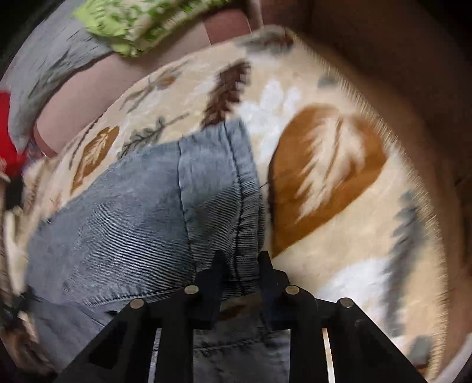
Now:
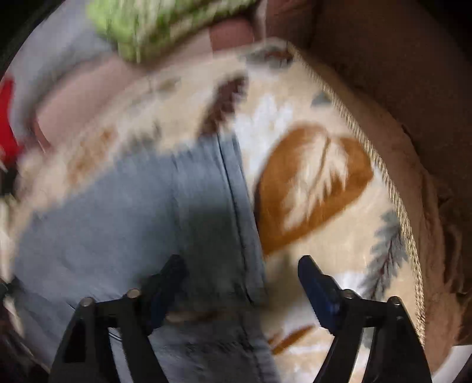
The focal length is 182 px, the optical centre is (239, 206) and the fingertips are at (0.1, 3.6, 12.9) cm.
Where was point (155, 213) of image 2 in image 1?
[163, 205]
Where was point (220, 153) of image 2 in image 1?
[226, 136]
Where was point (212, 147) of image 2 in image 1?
[218, 130]
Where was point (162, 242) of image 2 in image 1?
[168, 233]
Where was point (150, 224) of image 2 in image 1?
[156, 215]
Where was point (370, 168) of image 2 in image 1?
[386, 147]
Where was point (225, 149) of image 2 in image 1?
[231, 131]
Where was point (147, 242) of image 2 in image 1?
[154, 234]
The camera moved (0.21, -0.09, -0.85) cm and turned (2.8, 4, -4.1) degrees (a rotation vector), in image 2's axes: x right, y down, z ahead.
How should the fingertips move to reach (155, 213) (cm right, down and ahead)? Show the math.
In image 1: (163, 205)
Lens distortion: small
Corrected for the turn = (163, 205) rotated by (-2.8, -4, 4.1) degrees = (148, 208)
Shift in x = 148 - 155 = -7 px, too small to triangulate
Depth by eye: about 15.5 cm
Right of the camera: about -7.8 cm
Down from the camera: about 0.6 cm
Offset = (right, down, depth) - fingertips = (-7.8, 0.6, 15.5) - (0.1, 3.6, 12.9) = (-7.9, -3.0, 2.6) cm
Would closing now pinch that exact spot? no
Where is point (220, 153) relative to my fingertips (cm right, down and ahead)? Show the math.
In image 1: (226, 136)
Lens distortion: small
Corrected for the turn = (226, 136) rotated by (-2.8, -4, 4.1) degrees = (218, 144)
Shift in y = 144 - 153 = -9 px, too small to triangulate
Depth by eye: about 17.0 cm
Right of the camera: about -1.8 cm
Down from the camera: about -5.1 cm
Offset = (right, down, depth) - fingertips = (-1.8, -5.1, 17.0) - (0.1, 3.6, 12.9) = (-1.9, -8.7, 4.1) cm
Would closing now pinch that exact spot? no
